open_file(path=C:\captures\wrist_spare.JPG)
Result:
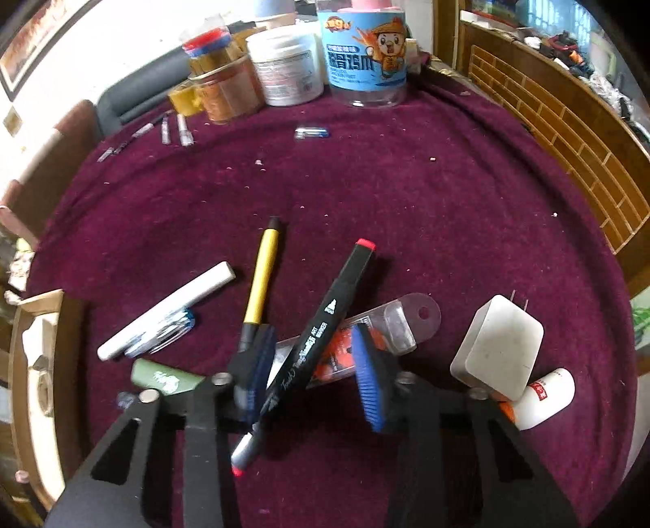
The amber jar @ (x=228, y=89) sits 24 centimeters from the camera.
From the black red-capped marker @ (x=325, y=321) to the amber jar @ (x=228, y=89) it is 29 centimeters.
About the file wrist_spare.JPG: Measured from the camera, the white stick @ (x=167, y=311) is 15 centimeters away.
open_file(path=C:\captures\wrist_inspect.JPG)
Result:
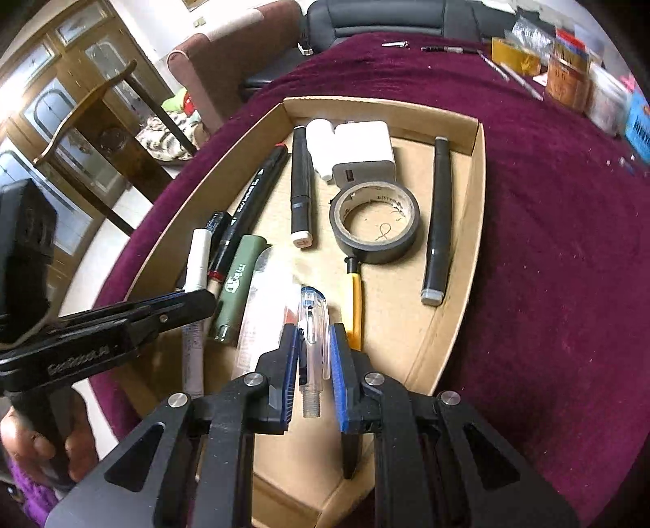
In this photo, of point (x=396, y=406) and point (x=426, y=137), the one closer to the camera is point (x=396, y=406).
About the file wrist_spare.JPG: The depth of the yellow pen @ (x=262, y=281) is 16 centimeters.
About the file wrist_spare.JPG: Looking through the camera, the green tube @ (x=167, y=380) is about 13 centimeters away.
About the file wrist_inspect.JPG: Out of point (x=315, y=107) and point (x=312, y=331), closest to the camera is point (x=312, y=331).
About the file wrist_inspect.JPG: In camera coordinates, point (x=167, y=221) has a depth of 23 centimeters.
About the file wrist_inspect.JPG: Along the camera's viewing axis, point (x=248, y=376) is 8 centimeters out.
